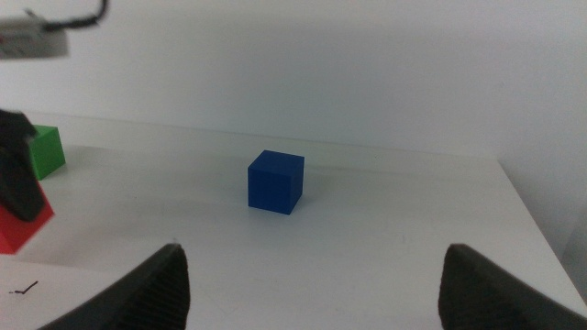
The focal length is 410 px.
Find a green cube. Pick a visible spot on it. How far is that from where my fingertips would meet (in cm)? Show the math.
Where the fingertips would meet: at (313, 278), depth ~ 11.9 cm
Green cube: at (43, 150), depth ~ 50.8 cm
Forward = object depth - fingertip depth = 50.8 - 11.9 = 38.9 cm
Right of the fingertips ~ -30.5 cm
Down from the fingertips ~ -5.2 cm
Total distance = sqrt(forward**2 + right**2 + down**2) = sqrt(38.9**2 + (-30.5)**2 + (-5.2)**2) = 49.7 cm
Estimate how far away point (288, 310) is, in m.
0.338
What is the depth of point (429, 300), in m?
0.352
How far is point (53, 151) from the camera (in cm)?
52.7
